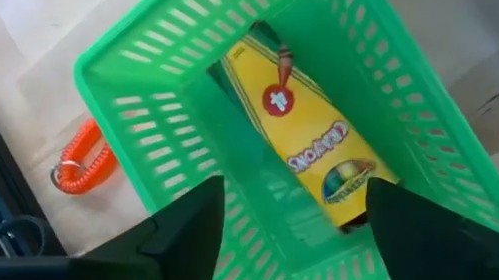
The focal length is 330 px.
Tell me the up/down offset of the green basket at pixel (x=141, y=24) relative to the end effector's line of sight in the wrist image. (Unit: meters) Roughly is fine. Answer: up 0.05 m
How far is the green basket laterally from where the fingertips are (meters)? Roughly is fine. Answer: left 0.06 m
How far forward is the yellow crayon packet, measured from the fingertips along where the gripper points (meters)? Roughly is fine. Answer: 0.04 m
How far in the gripper's pointing direction does the green basket lie beyond the fingertips (meters)? Roughly is fine. Answer: 0.03 m
